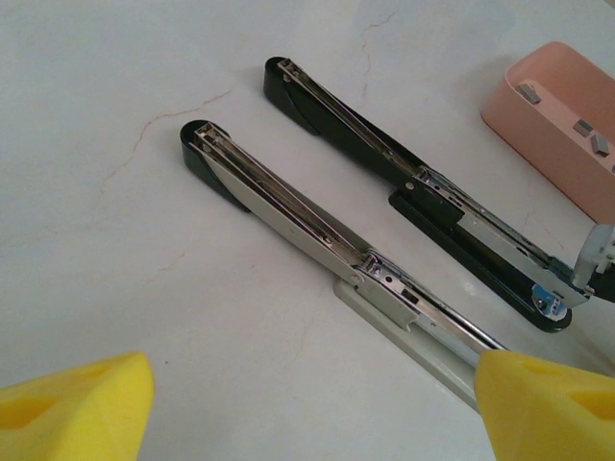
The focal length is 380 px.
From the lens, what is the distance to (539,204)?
0.32 meters

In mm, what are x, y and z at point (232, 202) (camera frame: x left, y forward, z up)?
(50, 249, 18)

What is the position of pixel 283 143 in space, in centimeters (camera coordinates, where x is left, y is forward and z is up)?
(1.8, 28.5, 6.5)

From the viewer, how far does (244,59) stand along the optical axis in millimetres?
318

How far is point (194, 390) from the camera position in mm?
193

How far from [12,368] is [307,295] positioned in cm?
15.3

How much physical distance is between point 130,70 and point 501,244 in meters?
0.30

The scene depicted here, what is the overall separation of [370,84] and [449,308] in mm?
219

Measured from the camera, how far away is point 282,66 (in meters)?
0.28

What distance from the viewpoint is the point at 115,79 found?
0.28 metres

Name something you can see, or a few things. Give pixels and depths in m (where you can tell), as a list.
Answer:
- pink tray (548, 107)
- silver stapler (289, 206): 0.229 m
- black stapler (384, 158): 0.267 m

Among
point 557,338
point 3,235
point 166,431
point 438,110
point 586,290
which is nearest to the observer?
point 166,431

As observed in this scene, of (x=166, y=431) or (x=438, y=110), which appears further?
(x=438, y=110)

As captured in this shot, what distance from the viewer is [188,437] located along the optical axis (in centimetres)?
18.3

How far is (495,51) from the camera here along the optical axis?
0.42 meters

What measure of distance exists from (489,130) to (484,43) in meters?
0.14

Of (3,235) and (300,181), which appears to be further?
(300,181)

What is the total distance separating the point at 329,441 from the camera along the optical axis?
0.20 metres
